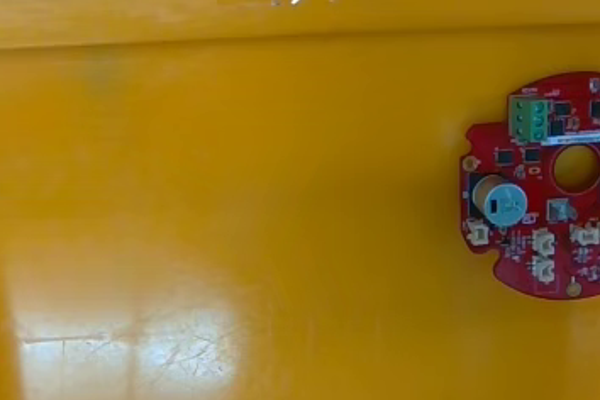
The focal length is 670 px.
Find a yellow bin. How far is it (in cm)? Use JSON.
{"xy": [197, 12], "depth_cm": 17.4}
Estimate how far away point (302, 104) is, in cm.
24.9
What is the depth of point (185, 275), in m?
0.272
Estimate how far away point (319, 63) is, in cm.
24.4
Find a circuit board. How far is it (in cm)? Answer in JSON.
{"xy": [514, 188], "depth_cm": 23.9}
